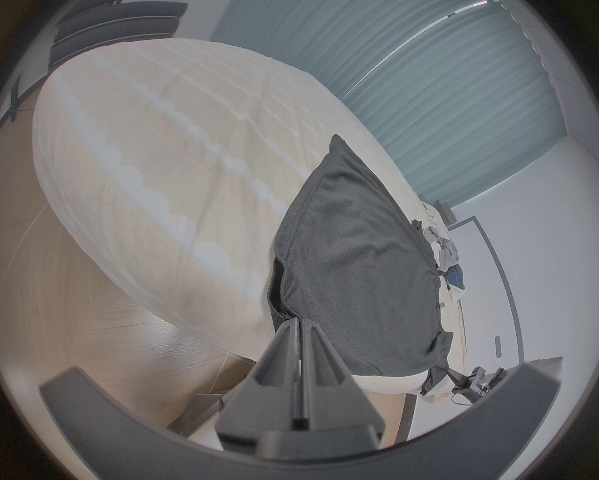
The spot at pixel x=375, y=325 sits 168 mm from the camera.
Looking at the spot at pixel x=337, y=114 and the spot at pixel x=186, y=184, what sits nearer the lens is the spot at pixel x=186, y=184.
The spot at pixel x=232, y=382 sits 361 mm from the camera.
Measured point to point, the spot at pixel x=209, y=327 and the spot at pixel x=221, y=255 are 57 mm apart.
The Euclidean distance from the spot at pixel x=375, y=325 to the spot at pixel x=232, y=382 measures 471 mm.
